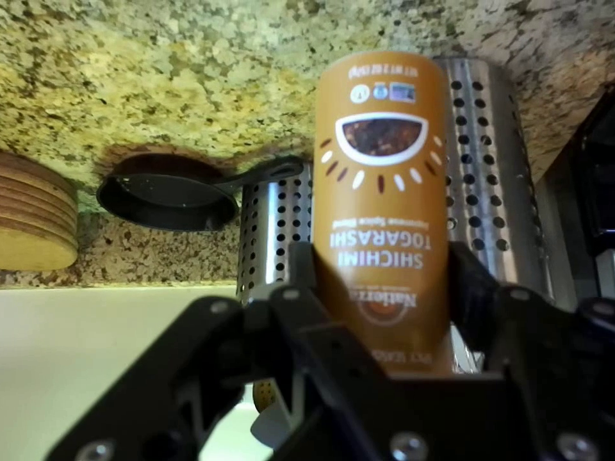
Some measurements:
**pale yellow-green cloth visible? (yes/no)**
No.

